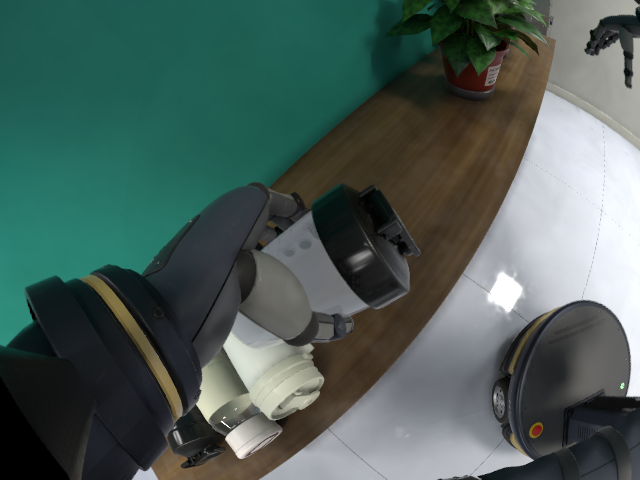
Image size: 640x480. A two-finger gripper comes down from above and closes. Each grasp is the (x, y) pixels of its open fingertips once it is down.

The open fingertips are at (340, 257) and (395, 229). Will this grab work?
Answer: No

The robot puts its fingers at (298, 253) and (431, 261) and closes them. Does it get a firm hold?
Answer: Yes

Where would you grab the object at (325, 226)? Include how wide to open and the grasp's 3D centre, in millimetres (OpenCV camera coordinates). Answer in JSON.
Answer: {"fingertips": [[319, 272], [414, 214]], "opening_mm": 72, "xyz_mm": [30, 2, 156]}

